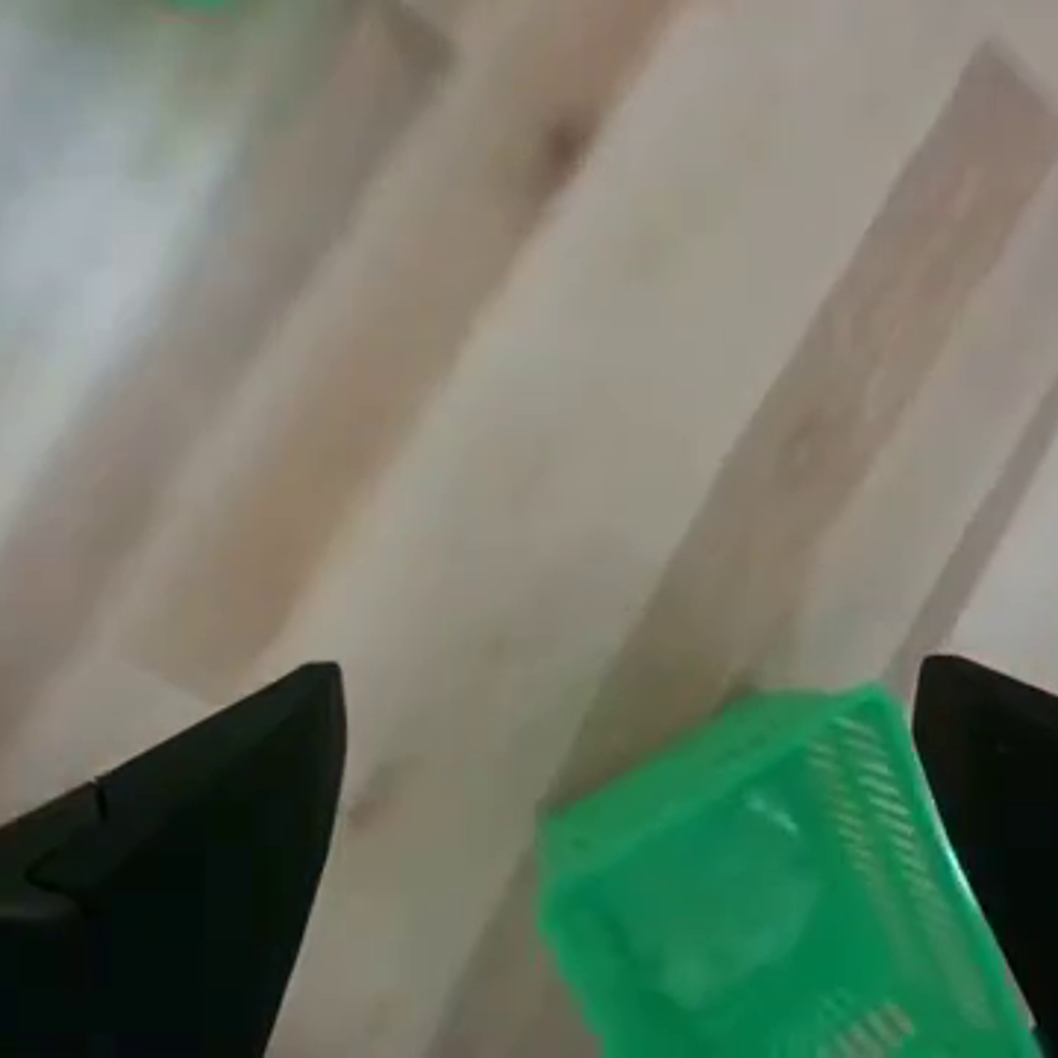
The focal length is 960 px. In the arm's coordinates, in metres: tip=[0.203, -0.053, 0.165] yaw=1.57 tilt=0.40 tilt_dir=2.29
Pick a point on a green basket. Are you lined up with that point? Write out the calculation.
Green basket: pixel (759, 909)
Going straight down, the gripper lands at: (396, 556)
Error right in the picture ≈ 0.119 m
Error up in the picture ≈ -0.123 m
Picture right, in the arm's axes = (cos(yaw), sin(yaw)) = (cos(1.57), sin(1.57)) = (0.001, 1.000)
Picture up, in the arm's axes = (-sin(yaw), cos(yaw)) = (-1.000, 0.001)
Move = error right · picture right + error up · picture up = 0.119 · (0.001, 1.000) + (-0.123) · (-1.000, 0.001) = (0.123, 0.119) m
Target = tip + move = (0.203, -0.053) + (0.123, 0.119) = (0.326, 0.066) m
Distance to move = √(0.123² + 0.119²) = 0.171 m
Lined up (within 0.02 m)? 0.171 ≥ 0.02, so no
